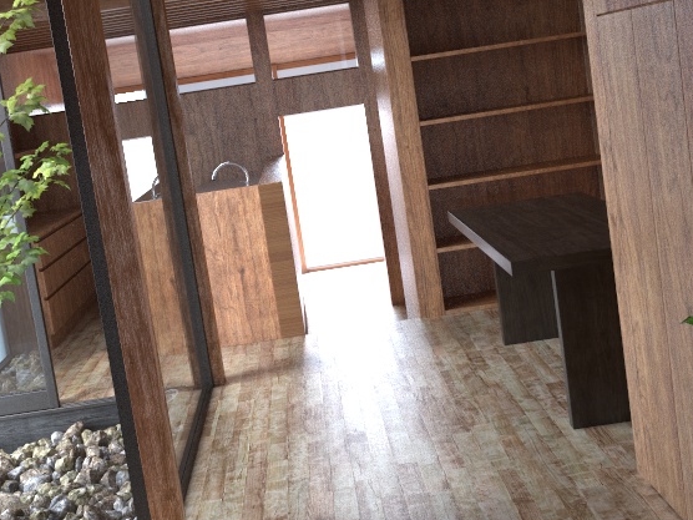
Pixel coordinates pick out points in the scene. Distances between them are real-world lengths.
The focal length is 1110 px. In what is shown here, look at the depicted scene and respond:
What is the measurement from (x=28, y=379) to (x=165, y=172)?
1403mm

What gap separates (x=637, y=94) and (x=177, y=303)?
99.1 inches

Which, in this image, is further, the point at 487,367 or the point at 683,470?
the point at 487,367

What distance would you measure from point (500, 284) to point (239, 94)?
3.83 m

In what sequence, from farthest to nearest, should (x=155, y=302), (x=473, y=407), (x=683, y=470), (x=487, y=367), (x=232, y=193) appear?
(x=232, y=193), (x=487, y=367), (x=473, y=407), (x=155, y=302), (x=683, y=470)

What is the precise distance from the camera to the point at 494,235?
482 centimetres

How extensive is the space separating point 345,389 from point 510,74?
2498mm

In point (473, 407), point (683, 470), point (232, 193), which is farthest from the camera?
point (232, 193)

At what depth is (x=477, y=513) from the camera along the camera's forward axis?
3.72 meters

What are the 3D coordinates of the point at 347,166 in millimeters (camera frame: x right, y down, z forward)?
(4, -950, 11194)

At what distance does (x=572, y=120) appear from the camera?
6883 mm

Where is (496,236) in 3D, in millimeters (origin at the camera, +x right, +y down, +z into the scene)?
(645, -103, 4780)

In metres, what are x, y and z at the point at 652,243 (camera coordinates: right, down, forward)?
(0.90, -0.05, 3.30)

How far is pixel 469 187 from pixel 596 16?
3.43 metres

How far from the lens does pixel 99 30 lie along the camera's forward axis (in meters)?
3.45

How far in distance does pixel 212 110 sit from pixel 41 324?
11.7 ft

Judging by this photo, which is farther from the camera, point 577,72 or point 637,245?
point 577,72

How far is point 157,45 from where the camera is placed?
215 inches

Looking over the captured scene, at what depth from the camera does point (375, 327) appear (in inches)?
259

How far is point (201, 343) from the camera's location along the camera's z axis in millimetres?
5693

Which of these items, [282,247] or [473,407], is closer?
[473,407]

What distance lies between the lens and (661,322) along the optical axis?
334 cm

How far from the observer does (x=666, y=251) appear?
319cm
